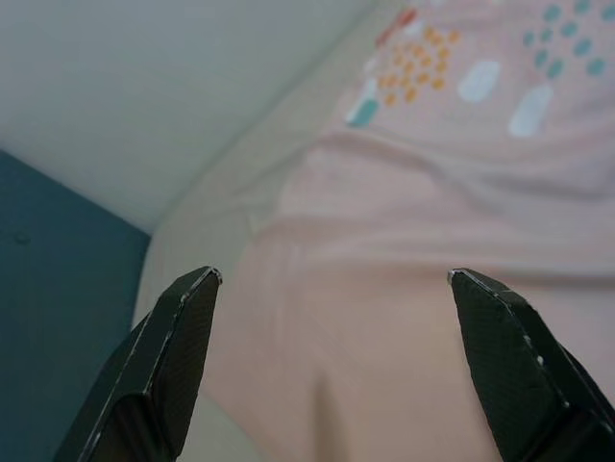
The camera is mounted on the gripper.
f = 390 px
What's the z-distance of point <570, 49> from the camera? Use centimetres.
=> 17.1
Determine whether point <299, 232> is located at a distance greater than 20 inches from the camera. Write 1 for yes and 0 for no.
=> 0
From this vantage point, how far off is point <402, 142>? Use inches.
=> 8.2
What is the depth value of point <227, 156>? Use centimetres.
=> 88.7
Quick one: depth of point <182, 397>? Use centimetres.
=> 8.0
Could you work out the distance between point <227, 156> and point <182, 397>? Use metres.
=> 0.847
